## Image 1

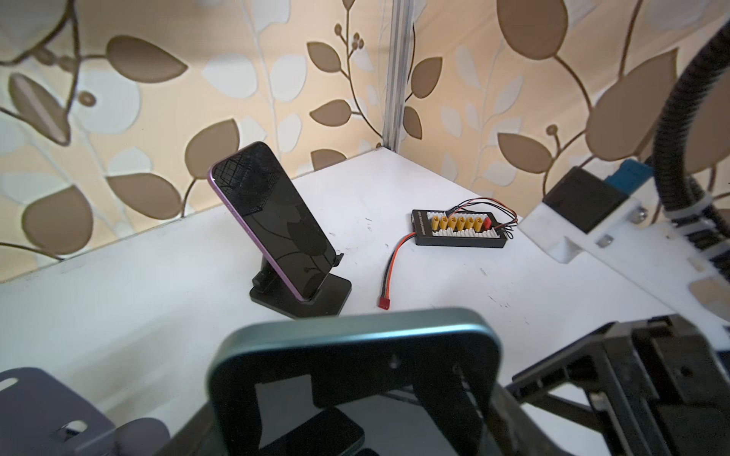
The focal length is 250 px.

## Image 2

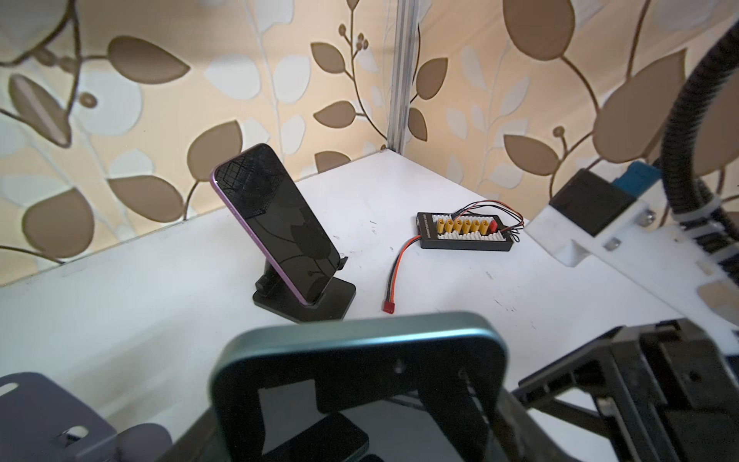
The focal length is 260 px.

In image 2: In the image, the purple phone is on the left.
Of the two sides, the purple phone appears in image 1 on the left.
